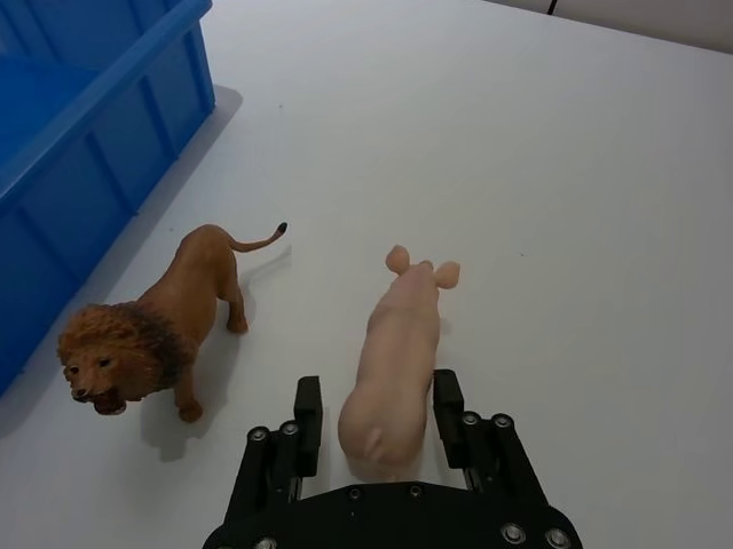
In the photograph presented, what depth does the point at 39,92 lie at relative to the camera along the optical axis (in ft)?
0.968

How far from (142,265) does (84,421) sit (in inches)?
3.15

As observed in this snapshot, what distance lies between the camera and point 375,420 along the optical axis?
0.153 m

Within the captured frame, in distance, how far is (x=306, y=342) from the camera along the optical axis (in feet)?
0.696

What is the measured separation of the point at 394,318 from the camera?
177mm

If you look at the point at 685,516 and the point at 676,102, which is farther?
the point at 676,102

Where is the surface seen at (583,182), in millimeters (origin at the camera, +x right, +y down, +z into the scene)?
(142, -60, 291)

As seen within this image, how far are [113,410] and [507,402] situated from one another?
15.6cm

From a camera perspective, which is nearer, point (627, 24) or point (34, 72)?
point (34, 72)

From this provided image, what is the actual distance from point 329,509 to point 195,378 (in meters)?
0.112

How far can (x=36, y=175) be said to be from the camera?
169 millimetres

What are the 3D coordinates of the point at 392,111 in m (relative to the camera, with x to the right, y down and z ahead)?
(0.020, -0.116, 0.318)

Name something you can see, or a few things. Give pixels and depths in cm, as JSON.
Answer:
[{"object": "blue bin", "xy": [81, 148], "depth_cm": 19.3}, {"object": "white table", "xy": [550, 170], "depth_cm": 29.5}, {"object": "pink pig", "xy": [399, 343], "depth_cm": 16.9}, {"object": "brown lion", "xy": [162, 327], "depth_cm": 14.7}]

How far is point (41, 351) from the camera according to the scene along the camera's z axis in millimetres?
199

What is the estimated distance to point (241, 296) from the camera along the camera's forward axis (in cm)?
20.8

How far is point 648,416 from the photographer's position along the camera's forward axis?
20.2 centimetres

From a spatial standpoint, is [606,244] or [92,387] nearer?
[92,387]

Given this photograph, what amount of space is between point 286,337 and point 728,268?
25.2 cm
